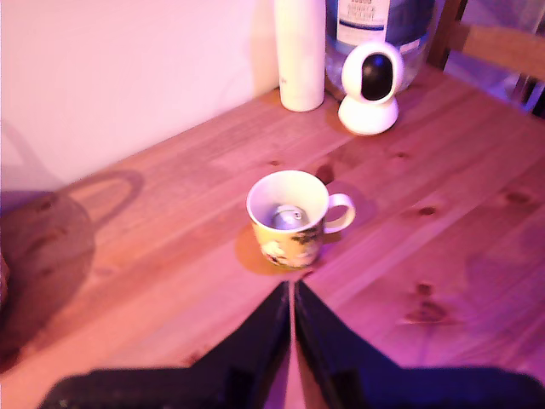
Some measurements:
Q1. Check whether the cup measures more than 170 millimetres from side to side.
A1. no

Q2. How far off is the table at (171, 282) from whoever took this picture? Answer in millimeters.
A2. roughly 416 millimetres

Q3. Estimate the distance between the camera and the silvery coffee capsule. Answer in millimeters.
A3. roughly 421 millimetres

